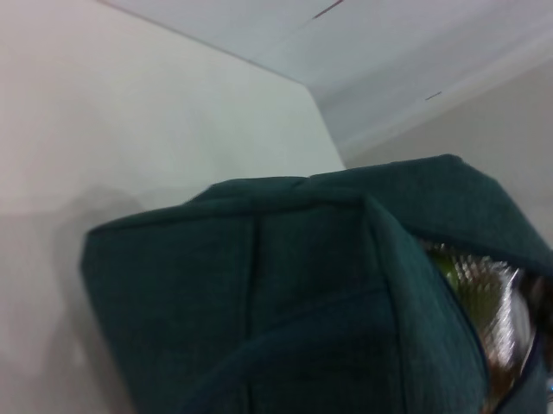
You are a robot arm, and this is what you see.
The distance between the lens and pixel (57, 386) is 26 centimetres.
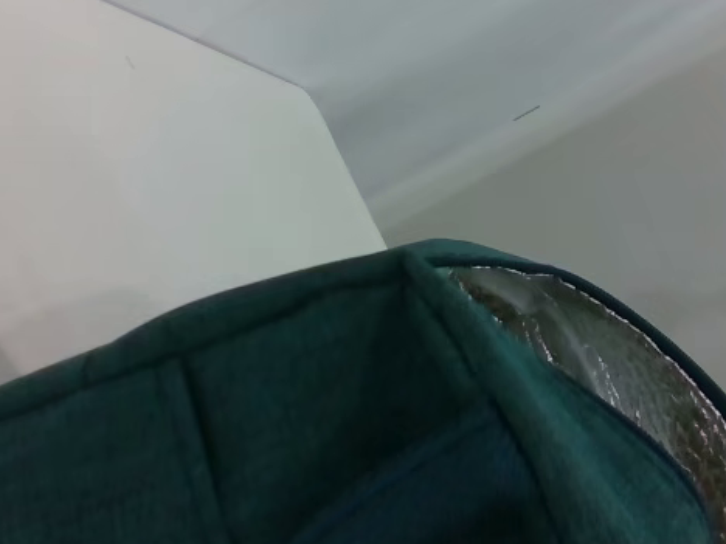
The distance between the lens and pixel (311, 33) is 71 centimetres.
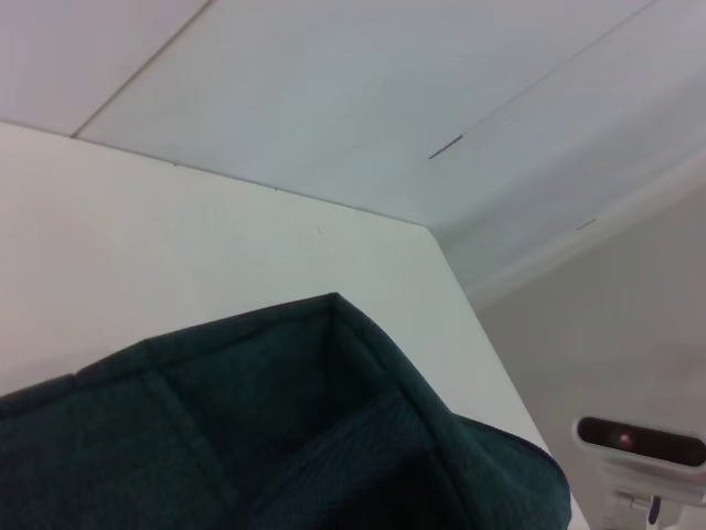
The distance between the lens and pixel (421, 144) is 66 centimetres.
